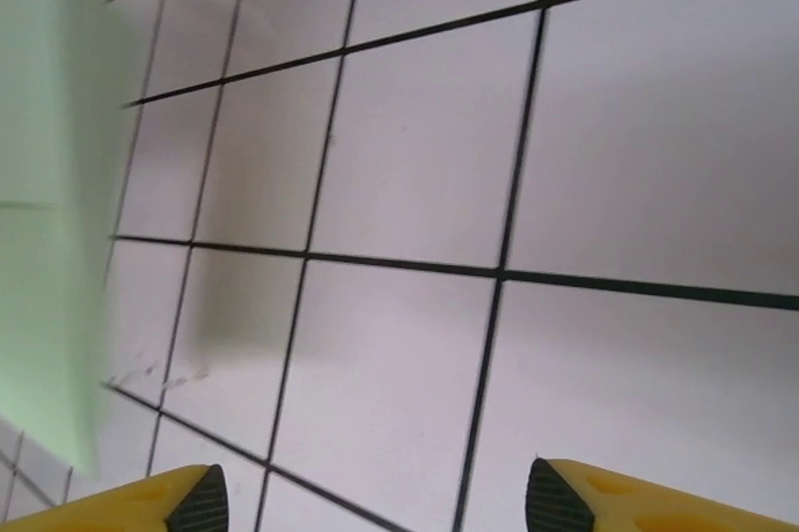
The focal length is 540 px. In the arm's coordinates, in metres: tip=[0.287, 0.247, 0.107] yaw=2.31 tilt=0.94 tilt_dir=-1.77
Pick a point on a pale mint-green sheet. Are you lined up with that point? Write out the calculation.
Pale mint-green sheet: pixel (30, 46)
Spot straight below the gripper: (573, 460)
Gap right in the image ≈ -0.127 m
Gap up in the image ≈ 0.141 m
Image right, in the arm's axes = (cos(yaw), sin(yaw)) = (cos(2.31), sin(2.31)) = (-0.674, 0.739)
Image up, in the arm's axes = (-sin(yaw), cos(yaw)) = (-0.739, -0.674)
Move = gap right * image right + gap up * image up = -0.127 * (-0.674, 0.739) + 0.141 * (-0.739, -0.674) = (-0.019, -0.189) m
New position = tip + move = (0.287, 0.247) + (-0.019, -0.189) = (0.268, 0.058) m
Length of the move = sqrt((-0.019)^2 + (-0.189)^2) = 0.190 m
Lined up (within 0.02 m)? 0.190 >= 0.02, so no
